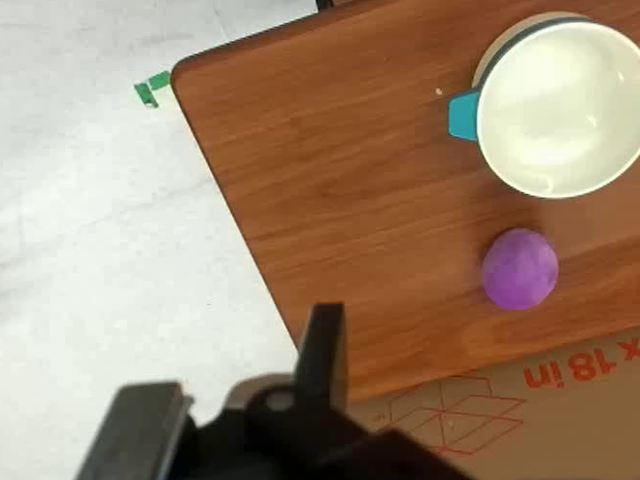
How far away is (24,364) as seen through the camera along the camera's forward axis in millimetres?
1633

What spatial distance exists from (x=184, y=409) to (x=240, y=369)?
1.532 m

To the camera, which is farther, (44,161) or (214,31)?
(44,161)

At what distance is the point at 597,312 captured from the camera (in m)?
0.627

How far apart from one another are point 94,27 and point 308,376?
4.070 feet

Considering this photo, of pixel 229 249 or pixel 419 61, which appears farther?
pixel 229 249

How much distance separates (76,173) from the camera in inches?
54.77

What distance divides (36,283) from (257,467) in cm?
152.0

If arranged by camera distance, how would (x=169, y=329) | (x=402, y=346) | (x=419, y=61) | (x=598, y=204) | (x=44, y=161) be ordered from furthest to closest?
(x=169, y=329) > (x=44, y=161) > (x=402, y=346) > (x=598, y=204) > (x=419, y=61)

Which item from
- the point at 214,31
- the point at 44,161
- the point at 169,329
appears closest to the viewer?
the point at 214,31

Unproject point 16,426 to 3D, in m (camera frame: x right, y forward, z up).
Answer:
(-0.684, 1.724, -0.425)

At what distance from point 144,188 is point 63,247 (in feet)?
0.722

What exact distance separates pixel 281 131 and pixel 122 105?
82.2 centimetres

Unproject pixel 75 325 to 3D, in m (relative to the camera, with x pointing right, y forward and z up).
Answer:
(-0.507, 1.576, -0.182)

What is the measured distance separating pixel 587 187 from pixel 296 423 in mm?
472

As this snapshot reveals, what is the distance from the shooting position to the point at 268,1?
47.40 inches

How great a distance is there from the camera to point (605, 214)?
0.582 meters

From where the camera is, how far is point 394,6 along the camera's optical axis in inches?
20.31

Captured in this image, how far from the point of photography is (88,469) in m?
0.102

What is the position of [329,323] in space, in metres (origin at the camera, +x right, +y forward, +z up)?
(0.002, 0.146, -0.017)

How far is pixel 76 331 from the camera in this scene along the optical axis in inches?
62.38

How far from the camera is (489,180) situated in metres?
0.577
